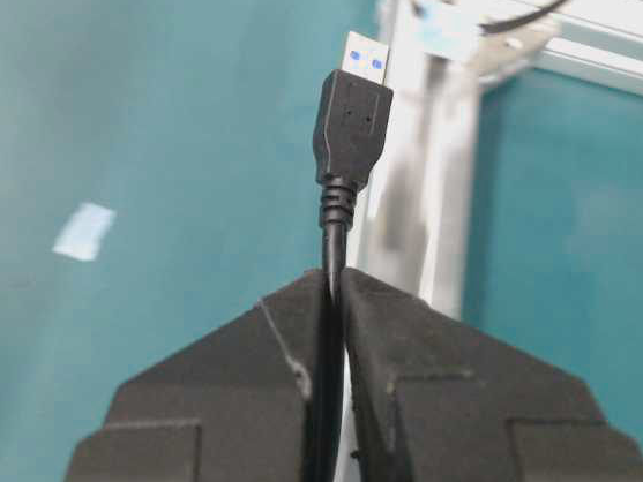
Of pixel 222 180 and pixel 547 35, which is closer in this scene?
pixel 222 180

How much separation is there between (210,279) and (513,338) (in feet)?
0.322

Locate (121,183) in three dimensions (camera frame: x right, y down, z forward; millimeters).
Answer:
(-61, -17, 229)

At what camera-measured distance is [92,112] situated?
0.234 m

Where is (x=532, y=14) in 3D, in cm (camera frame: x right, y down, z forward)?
(6.5, -7.0, 23.3)

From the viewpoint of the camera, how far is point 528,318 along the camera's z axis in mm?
245

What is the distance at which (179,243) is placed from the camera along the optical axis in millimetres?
226

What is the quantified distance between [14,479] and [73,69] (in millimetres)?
125

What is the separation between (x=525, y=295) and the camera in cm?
24.8

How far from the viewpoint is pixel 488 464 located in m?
0.070

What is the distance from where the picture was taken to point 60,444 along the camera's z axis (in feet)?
0.650

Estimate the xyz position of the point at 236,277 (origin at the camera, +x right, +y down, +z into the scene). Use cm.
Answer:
(-2.6, 1.1, 22.7)

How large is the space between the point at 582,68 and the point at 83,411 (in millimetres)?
208

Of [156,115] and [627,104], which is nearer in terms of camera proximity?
[156,115]

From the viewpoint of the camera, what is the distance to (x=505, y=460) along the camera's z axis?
70mm

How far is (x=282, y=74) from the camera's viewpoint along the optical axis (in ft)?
0.839

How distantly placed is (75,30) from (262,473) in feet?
0.690

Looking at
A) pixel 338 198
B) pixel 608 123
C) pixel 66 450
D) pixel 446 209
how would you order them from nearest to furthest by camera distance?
1. pixel 338 198
2. pixel 66 450
3. pixel 446 209
4. pixel 608 123

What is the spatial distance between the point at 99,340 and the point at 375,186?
0.091 metres

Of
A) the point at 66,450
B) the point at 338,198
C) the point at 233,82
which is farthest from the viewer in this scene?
the point at 233,82

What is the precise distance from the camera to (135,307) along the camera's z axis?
216 millimetres

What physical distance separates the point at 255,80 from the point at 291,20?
28 millimetres

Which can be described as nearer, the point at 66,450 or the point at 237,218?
the point at 66,450
